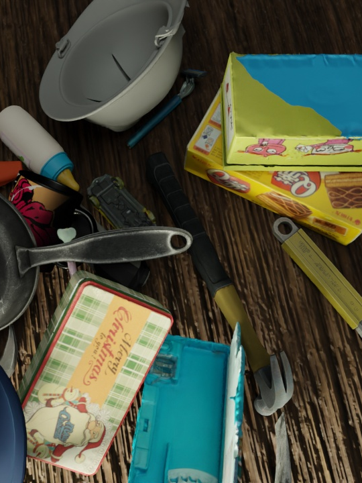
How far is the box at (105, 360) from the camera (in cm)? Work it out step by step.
Edges: (127, 287), (40, 461)
Physical size parallel to the image plane ≈ 20.7 cm
Apparent size = √((127 − 40)² + (461 − 287)²) = 195 px
Focal length ≈ 620 px
Depth = focal length × physical size / apparent size = 620 × 20.7 / 195 = 65.8 cm
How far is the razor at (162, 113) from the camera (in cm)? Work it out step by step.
Edges: (194, 69), (132, 147)
Physical size parallel to the image plane ≈ 13.3 cm
Apparent size = √((194 − 132)² + (147 − 69)²) = 100 px
Depth = focal length × physical size / apparent size = 620 × 13.3 / 100 = 82.5 cm
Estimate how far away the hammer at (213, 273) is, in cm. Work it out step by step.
Edges: (162, 152), (280, 408)
Physical size parallel to the image plane ≈ 32.8 cm
Apparent size = √((280 − 162)² + (408 − 152)²) = 282 px
Depth = focal length × physical size / apparent size = 620 × 32.8 / 282 = 72.1 cm
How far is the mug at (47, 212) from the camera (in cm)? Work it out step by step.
Edges: (13, 185), (84, 218)
Physical size parallel to the image plane ≈ 9.3 cm
Apparent size = √((84 − 13)² + (218 − 185)²) = 78 px
Depth = focal length × physical size / apparent size = 620 × 9.3 / 78 = 73.9 cm
